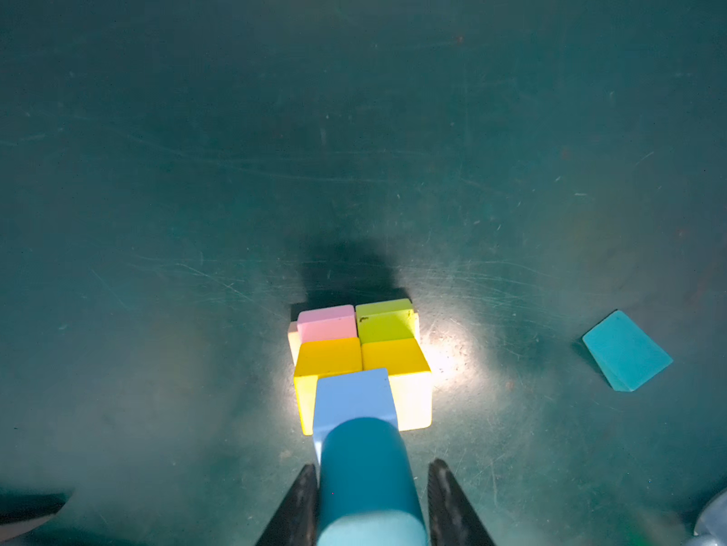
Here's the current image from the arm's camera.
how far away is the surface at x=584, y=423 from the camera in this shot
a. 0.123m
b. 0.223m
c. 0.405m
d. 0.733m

b.

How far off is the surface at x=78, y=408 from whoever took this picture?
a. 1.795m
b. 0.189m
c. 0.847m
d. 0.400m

b.

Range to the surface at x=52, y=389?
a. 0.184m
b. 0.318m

a.

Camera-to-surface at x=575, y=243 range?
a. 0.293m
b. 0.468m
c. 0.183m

c.

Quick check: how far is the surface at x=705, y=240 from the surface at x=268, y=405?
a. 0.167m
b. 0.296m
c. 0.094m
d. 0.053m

b.

